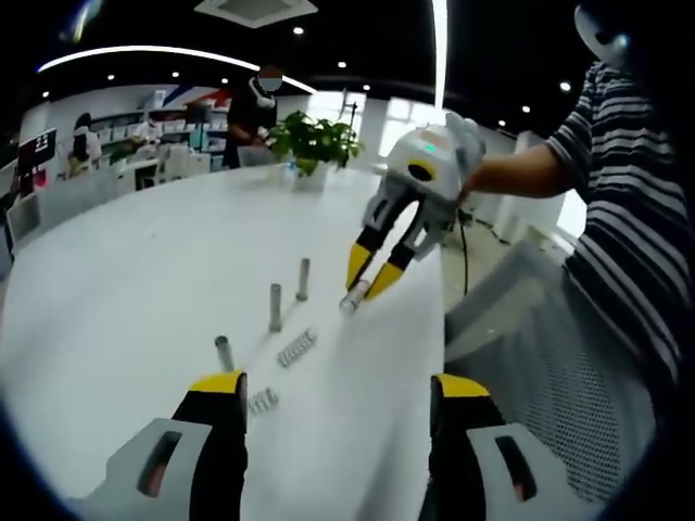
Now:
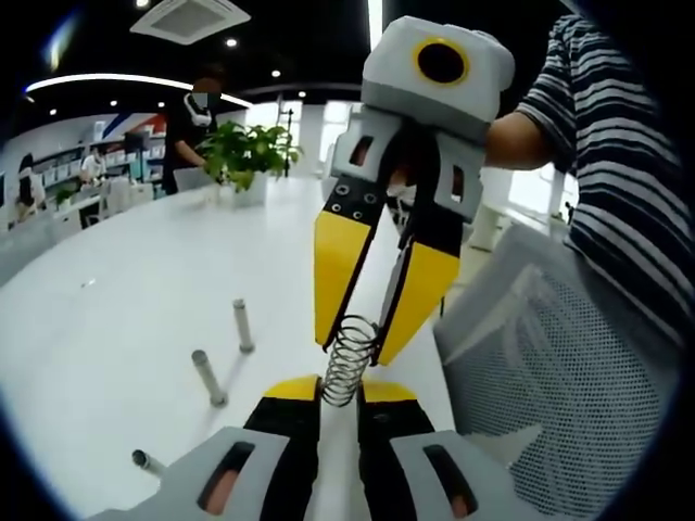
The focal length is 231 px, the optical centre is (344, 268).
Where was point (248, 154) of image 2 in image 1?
[313, 143]
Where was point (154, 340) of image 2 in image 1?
[225, 281]
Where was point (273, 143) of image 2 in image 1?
[337, 138]
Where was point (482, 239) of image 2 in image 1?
hidden
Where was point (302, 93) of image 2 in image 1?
[367, 87]
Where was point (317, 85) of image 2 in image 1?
[382, 81]
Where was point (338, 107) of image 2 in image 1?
[401, 105]
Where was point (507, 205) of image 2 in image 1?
[554, 230]
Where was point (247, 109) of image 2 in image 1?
[310, 94]
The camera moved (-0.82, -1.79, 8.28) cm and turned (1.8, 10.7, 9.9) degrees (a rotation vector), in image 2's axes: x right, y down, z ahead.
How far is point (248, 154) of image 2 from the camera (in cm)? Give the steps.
Match in image 1: (313, 143)
Lens distortion: too large to triangulate
Depth ≈ 68.2 cm
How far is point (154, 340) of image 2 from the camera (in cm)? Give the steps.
Match in image 1: (225, 281)
Lens distortion: too large to triangulate
Depth ≈ 18.2 cm
